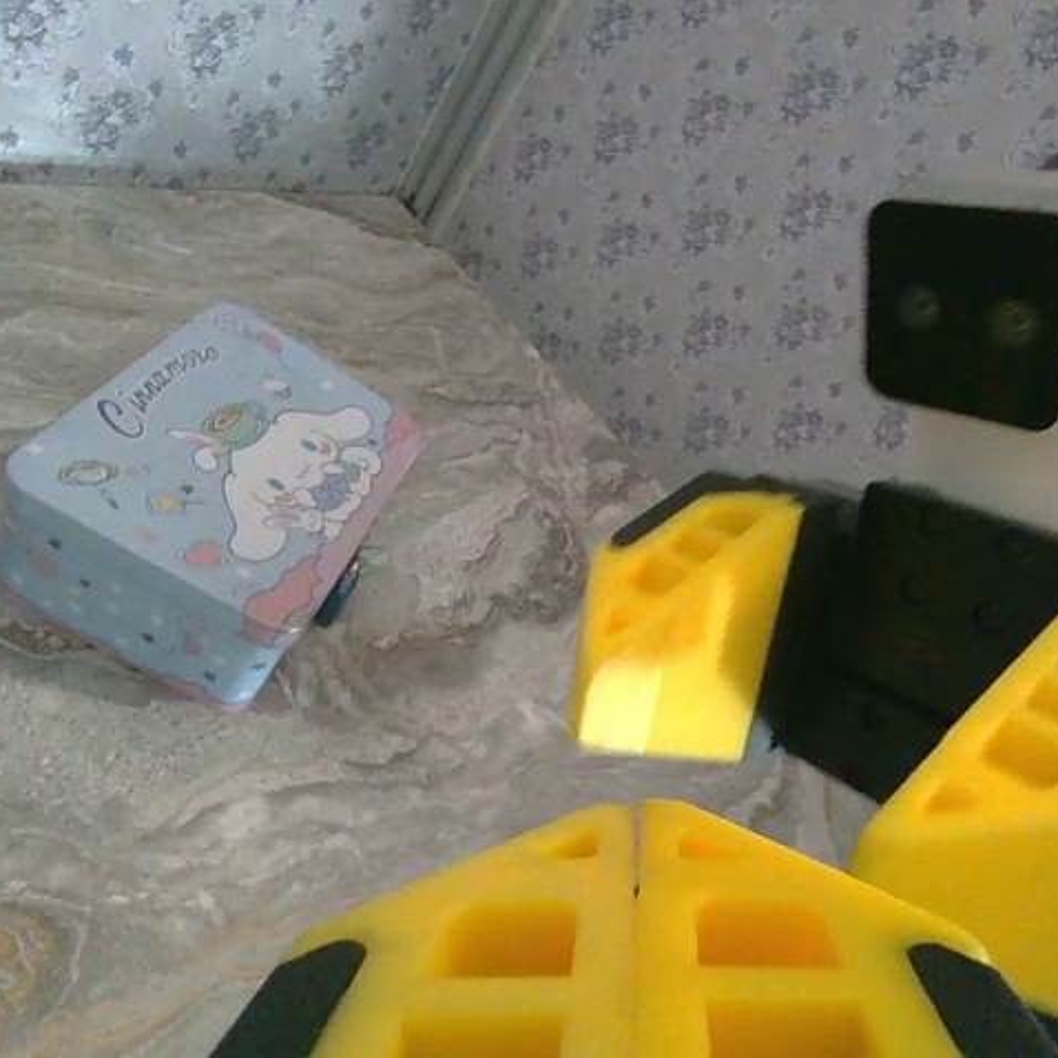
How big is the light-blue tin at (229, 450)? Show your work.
Physical size ≈ 18.2 cm
Edges: (106, 647), (298, 342)
Apparent size = √((298 - 106)² + (647 - 342)²) = 360 px
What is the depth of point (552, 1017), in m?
0.06
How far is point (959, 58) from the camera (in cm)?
57.6
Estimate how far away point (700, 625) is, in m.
0.15
